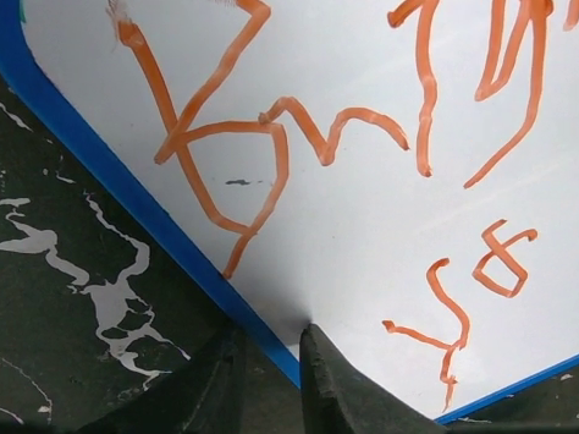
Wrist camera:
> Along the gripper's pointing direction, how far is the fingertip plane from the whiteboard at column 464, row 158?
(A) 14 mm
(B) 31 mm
A
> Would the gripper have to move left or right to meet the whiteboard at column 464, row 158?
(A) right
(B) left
A
